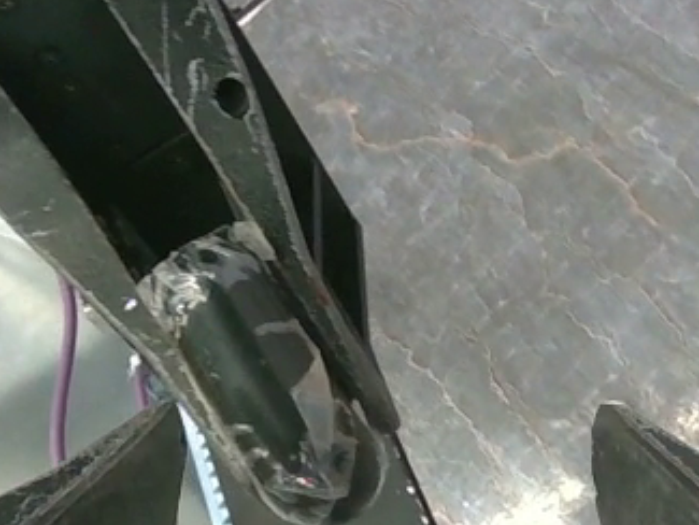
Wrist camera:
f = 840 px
1. Find the depth of point (244, 196).
19 cm
2. i need the depth for point (450, 102)
55 cm
3. Is it point (246, 452) or point (672, 65) that's closer to the camera?
Point (246, 452)
4. Could you check if point (366, 239) is closer to the camera than 70 cm?
Yes
